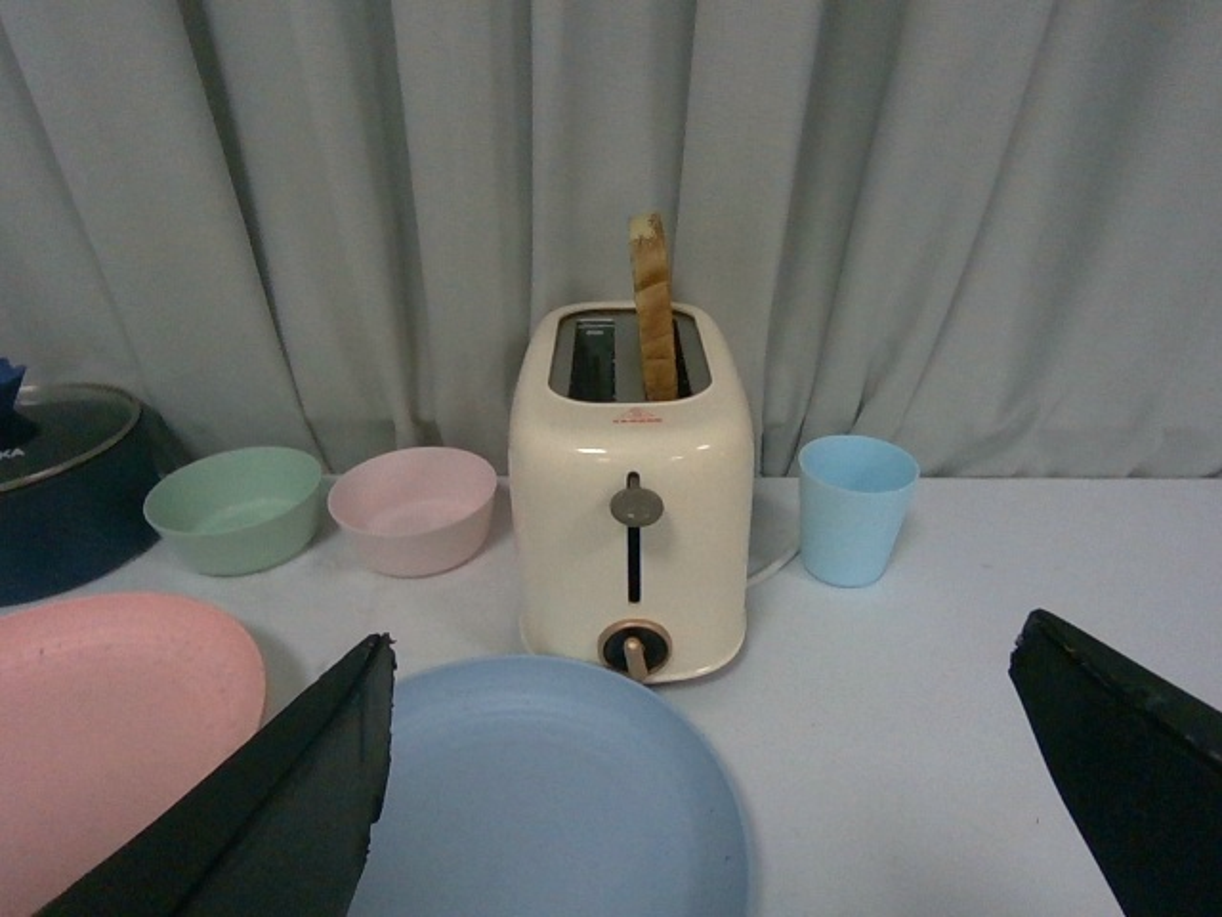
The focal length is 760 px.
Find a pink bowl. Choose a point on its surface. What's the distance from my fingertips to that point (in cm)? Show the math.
Where the fingertips would meet: pixel (671, 638), depth ≈ 10.0 cm
Pink bowl: pixel (413, 507), depth ≈ 59.0 cm
Forward = object depth - fingertip depth = 59.0 - 10.0 = 49.0 cm
Right of the fingertips ≈ -16.2 cm
Down from the fingertips ≈ 0.8 cm
Total distance = √(forward² + right² + down²) = √(49.0² + (-16.2)² + 0.8²) = 51.6 cm
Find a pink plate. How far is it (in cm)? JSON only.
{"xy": [134, 692], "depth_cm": 43.0}
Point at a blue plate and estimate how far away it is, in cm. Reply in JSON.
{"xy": [554, 791], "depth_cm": 37.0}
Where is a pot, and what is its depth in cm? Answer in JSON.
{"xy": [79, 469], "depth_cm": 49.0}
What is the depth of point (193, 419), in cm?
59.5
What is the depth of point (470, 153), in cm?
46.7
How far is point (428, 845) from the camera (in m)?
0.348
